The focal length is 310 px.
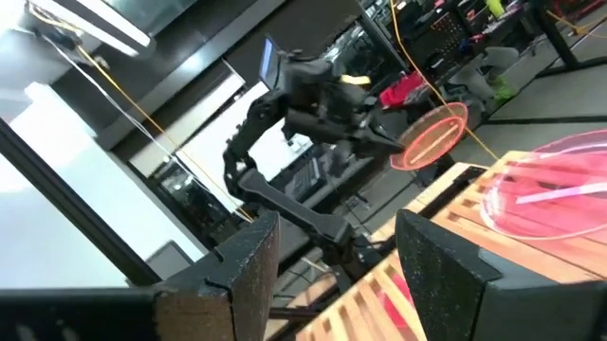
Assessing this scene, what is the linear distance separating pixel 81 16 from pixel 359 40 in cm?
268.0

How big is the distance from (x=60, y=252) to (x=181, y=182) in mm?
1386

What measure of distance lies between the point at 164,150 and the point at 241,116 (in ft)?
3.187

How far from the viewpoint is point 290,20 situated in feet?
11.258

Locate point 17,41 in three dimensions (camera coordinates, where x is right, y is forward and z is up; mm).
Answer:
(-2545, 2651, 1122)

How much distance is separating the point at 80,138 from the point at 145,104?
0.764 metres

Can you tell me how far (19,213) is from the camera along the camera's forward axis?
7.595 feet

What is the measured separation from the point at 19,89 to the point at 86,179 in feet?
3.698

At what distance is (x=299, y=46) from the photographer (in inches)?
136.42

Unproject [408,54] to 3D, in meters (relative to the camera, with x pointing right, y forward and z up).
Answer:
(0.731, 2.279, 0.863)

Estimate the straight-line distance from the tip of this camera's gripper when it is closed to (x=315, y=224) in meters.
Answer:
0.599

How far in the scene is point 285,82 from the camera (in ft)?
1.690

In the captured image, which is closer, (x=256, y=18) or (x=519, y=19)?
(x=519, y=19)

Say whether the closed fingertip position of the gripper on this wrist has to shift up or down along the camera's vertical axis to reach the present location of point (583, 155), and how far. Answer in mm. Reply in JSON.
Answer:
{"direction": "up", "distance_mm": 33}

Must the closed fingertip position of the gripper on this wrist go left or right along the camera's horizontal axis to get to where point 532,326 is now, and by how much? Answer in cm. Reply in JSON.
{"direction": "right", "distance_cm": 2.5}

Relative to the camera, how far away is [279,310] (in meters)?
0.702

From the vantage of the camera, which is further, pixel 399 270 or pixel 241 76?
pixel 241 76

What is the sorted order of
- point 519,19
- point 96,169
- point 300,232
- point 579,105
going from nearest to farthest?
point 300,232
point 579,105
point 519,19
point 96,169

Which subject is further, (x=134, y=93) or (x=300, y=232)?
(x=134, y=93)

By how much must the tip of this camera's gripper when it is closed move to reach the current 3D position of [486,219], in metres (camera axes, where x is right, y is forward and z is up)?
(0.190, 0.239, -0.038)

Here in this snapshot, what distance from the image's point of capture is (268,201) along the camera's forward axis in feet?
2.409

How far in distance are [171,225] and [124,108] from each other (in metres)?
1.389

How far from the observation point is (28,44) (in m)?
2.748

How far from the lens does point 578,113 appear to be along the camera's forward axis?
211.9 centimetres

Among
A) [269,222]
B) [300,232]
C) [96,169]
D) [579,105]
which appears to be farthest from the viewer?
[96,169]

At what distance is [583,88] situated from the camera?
2325mm

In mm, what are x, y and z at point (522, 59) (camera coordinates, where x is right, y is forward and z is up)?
(2304, 3306, 1209)
